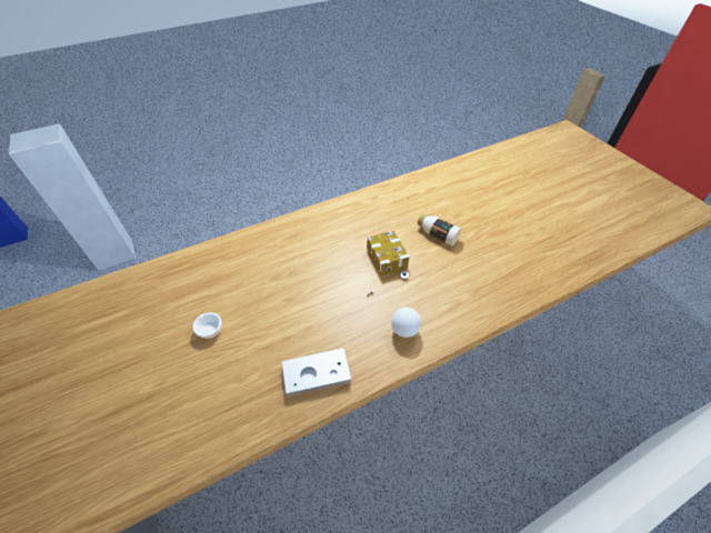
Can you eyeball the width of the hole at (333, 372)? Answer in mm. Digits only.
15
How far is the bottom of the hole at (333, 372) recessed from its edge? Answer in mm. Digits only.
7
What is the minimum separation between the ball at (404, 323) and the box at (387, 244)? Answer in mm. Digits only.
117
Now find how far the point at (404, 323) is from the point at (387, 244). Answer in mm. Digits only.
215
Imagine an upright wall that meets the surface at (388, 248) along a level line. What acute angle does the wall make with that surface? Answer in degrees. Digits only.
90
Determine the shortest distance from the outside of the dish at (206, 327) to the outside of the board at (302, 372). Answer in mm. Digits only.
147
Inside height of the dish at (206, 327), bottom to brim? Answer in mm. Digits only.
19
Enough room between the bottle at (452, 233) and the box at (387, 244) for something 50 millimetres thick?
Yes.
